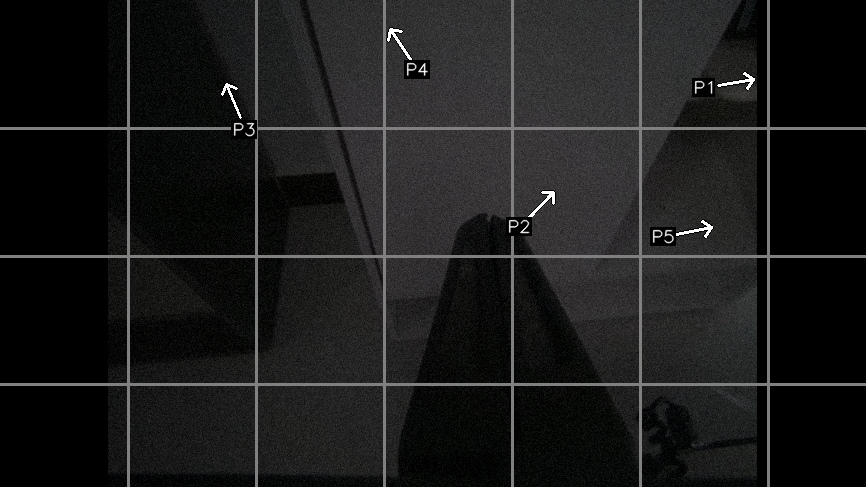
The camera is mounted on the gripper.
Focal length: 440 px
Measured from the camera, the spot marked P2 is 37.3 cm away.
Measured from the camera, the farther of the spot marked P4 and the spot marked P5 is the spot marked P5.
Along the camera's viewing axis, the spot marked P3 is 55.1 cm out.
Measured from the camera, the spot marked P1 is 35.2 cm away.
